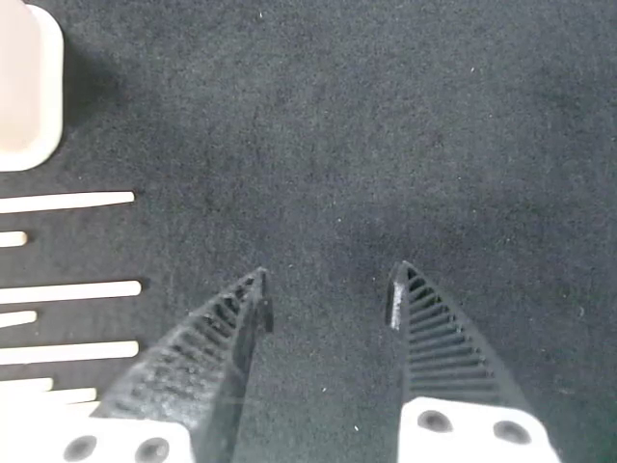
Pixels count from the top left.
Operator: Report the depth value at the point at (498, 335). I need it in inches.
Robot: Roughly 6.7 in.
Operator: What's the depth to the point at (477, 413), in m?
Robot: Roughly 0.078 m.
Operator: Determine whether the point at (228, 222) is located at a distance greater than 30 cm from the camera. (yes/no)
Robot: No.
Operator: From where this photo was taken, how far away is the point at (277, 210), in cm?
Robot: Roughly 17.8 cm.
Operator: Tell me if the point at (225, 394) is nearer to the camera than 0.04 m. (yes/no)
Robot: No.
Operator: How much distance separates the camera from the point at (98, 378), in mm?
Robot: Roughly 171 mm.
